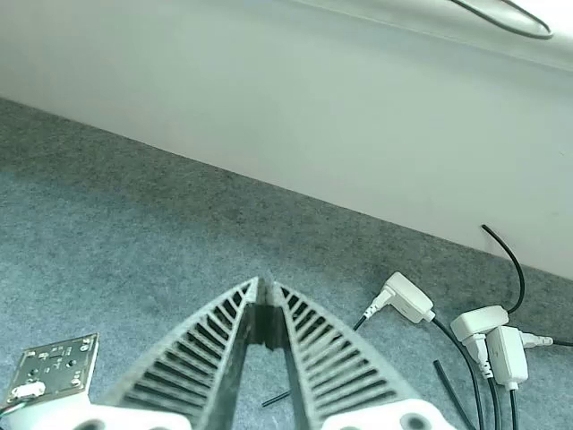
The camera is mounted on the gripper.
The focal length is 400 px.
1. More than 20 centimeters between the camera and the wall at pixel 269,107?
yes
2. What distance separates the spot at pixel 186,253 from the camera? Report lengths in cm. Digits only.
44.5
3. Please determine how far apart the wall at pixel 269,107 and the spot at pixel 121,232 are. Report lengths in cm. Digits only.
21.7
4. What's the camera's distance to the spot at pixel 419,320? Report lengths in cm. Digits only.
40.0
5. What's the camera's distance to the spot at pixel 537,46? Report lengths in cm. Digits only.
27.2
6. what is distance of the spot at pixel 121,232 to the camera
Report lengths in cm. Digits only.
45.6
